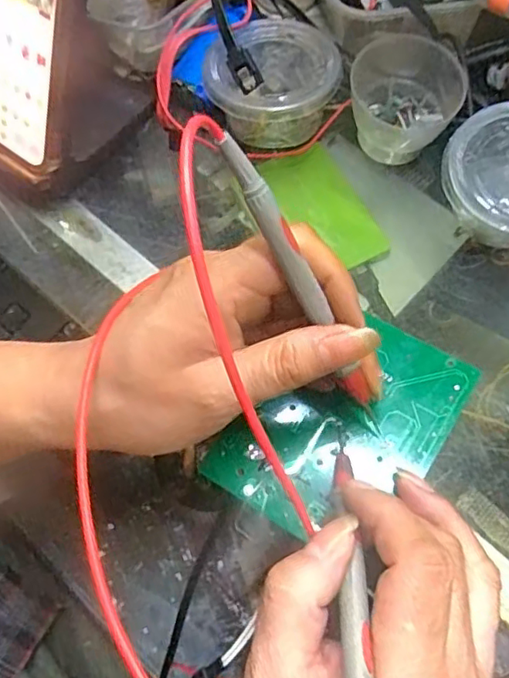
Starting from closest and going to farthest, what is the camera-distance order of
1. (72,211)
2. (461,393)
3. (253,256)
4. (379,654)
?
(379,654)
(253,256)
(461,393)
(72,211)

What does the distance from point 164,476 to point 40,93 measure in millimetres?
247

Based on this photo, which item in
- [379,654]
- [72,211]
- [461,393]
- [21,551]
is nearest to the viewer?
[379,654]

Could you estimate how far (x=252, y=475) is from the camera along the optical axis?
11.09 inches

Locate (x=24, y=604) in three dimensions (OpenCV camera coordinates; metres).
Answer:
(-0.177, 0.205, 0.478)

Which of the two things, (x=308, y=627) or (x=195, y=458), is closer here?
(x=308, y=627)

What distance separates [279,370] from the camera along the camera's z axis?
23.7cm

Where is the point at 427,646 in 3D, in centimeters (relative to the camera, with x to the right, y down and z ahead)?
(5.7, 10.1, 19.4)

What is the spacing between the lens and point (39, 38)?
313mm

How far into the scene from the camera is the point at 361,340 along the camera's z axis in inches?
9.19

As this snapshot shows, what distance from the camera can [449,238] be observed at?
39.1 centimetres

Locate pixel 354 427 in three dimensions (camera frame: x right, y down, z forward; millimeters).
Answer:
(48, 42, 286)

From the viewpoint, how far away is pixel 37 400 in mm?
271

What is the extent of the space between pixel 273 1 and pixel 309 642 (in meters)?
0.35

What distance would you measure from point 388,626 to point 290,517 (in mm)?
83

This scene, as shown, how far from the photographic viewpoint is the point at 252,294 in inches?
9.50

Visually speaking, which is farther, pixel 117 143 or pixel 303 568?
pixel 117 143

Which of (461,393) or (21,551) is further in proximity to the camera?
(21,551)

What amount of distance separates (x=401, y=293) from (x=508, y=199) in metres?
0.09

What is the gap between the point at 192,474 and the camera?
0.42m

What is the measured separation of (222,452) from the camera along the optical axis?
29.2 centimetres

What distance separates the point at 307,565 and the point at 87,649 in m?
0.36

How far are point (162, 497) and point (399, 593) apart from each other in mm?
244
